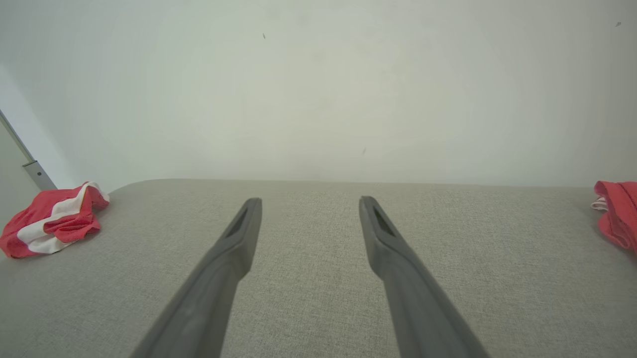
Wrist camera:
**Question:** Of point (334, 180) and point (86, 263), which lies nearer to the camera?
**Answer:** Point (86, 263) is closer.

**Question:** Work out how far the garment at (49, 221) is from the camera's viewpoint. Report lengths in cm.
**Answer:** About 34.7 cm.

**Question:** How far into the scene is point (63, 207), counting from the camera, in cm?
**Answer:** That's 37.8 cm.

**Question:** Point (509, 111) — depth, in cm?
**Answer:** It's about 41.8 cm away.

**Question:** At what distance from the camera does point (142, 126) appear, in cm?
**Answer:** That's 67.6 cm.

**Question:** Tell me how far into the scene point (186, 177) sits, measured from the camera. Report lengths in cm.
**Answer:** Around 72.1 cm.

